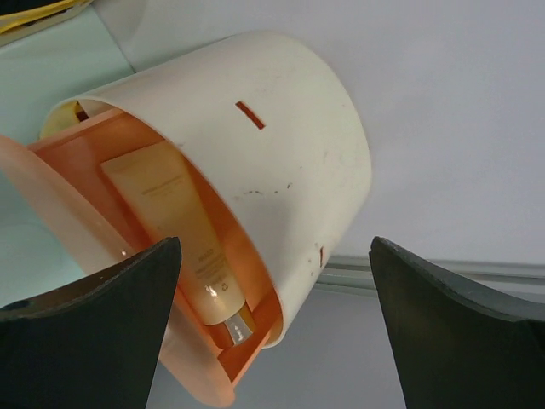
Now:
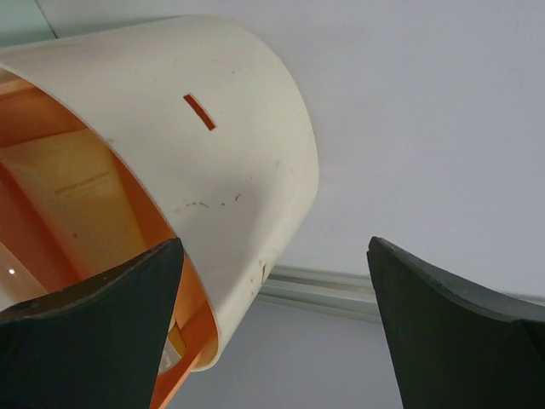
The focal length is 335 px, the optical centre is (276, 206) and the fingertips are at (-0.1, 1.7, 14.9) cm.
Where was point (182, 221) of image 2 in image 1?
[242, 208]
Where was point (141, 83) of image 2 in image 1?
[201, 97]
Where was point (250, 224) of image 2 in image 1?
[303, 209]
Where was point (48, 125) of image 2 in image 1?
[136, 141]
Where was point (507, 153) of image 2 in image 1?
out of view
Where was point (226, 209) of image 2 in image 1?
[280, 196]
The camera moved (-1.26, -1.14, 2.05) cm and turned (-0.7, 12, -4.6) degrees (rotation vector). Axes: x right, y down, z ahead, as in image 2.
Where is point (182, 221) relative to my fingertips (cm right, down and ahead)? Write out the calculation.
Match in image 1: (242, 208)
Lens distortion: small
Corrected for the turn = (242, 208) rotated by (0.7, -12, 4.6) degrees = (169, 198)
Parallax in y = 198 - 221 = -23 px
Pixels from centre = 198 - 206 = -8 px
Depth = (focal length · move down - pixels from centre · move ahead) / parallax = (335 · (-1.14) - (-8) · 2.05) / (-23) = (-381.9 - (-16.4)) / (-23) = -365.5 / (-23) = 15.9 cm
Right of the camera = (x - centre x) · depth / focal length = (182 - 276) · 15.9 / 335 = -4.5 cm
Down from the camera = (y - centre y) · depth / focal length = (221 - 206) · 15.9 / 335 = 0.7 cm
From the fingertips = (right, down, depth) - fingertips = (-4.5, 0.7, 15.9) - (-0.1, 1.7, 14.9) = (-4.4, -1.0, 1.0) cm
Between the fingers? maybe
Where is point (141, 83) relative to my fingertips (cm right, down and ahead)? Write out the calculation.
Match in image 1: (201, 97)
Lens distortion: small
Corrected for the turn = (201, 97) rotated by (0.7, -12, 4.6) degrees = (132, 76)
Parallax in x = 132 - 141 = -9 px, too small to triangulate
Estimated depth ≈ 15.8 cm
Right of the camera = (x - centre x) · depth / focal length = (141 - 276) · 15.8 / 335 = -6.4 cm
Down from the camera = (y - centre y) · depth / focal length = (83 - 206) · 15.8 / 335 = -5.8 cm
From the fingertips = (right, down, depth) - fingertips = (-6.4, -5.8, 15.8) - (-0.1, 1.7, 14.9) = (-6.3, -7.5, 0.9) cm
Between the fingers? no
